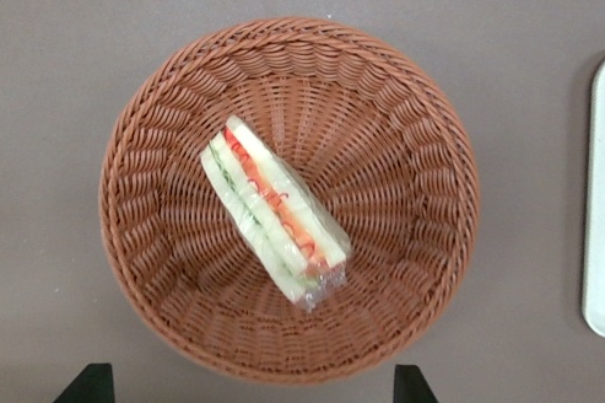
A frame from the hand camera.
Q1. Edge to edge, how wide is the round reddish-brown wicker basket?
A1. around 28.6 cm

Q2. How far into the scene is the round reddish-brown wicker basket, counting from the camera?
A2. around 38.8 cm

